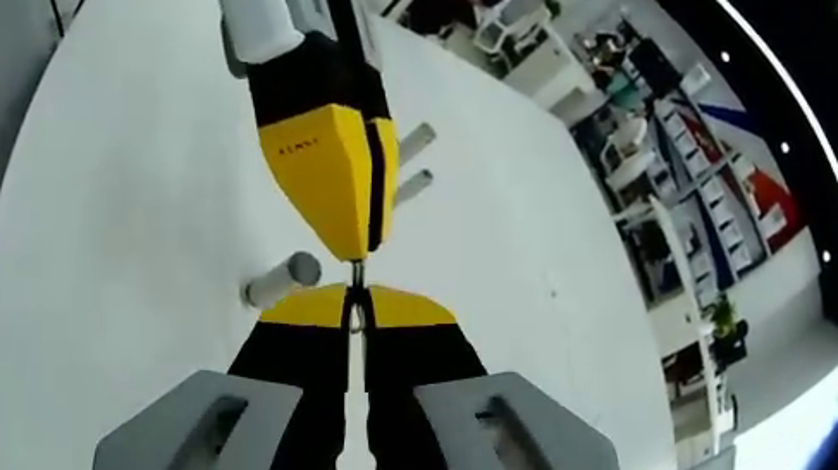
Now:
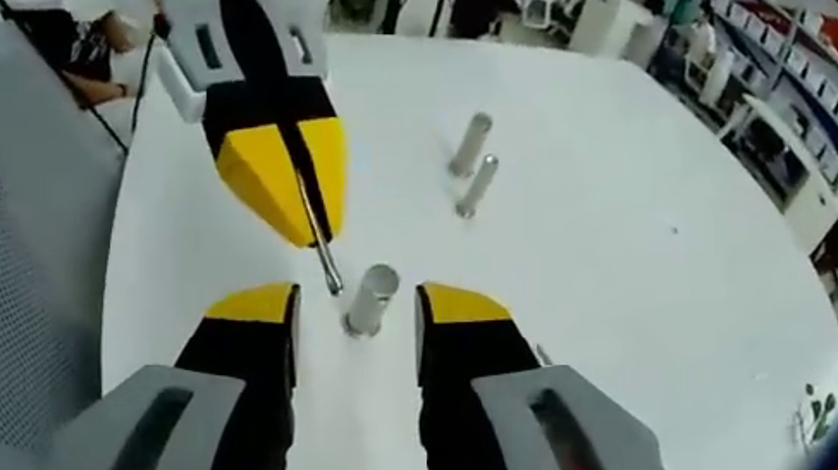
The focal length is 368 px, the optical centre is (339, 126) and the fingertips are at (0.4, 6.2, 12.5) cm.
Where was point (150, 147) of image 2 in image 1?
[87, 38]
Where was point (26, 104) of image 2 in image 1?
out of view
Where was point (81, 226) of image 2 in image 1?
out of view
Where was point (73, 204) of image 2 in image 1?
out of view
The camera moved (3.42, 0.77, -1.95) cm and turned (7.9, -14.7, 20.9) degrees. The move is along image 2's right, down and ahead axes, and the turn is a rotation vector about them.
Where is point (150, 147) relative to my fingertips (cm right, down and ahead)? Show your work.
In image 1: (87, 38)
Lens distortion: too large to triangulate
Depth by eye ≈ 31.7 cm
Right of the camera ≈ -18.0 cm
Down from the camera ≈ 2.0 cm
From the fingertips = (right, down, depth) − fingertips = (-18.0, 2.0, 31.7) − (0.4, 6.2, 12.5) = (-18.4, -4.2, 19.2) cm
Between the fingers? no
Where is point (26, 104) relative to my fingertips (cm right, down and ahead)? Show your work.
In image 1: out of view, so can't triangulate
Depth by eye ≈ 19.2 cm
Right of the camera ≈ -22.4 cm
Down from the camera ≈ -1.6 cm
From the fingertips = (right, down, depth) − fingertips = (-22.4, -1.6, 19.2) − (0.4, 6.2, 12.5) = (-22.8, -7.8, 6.7) cm
Between the fingers? no
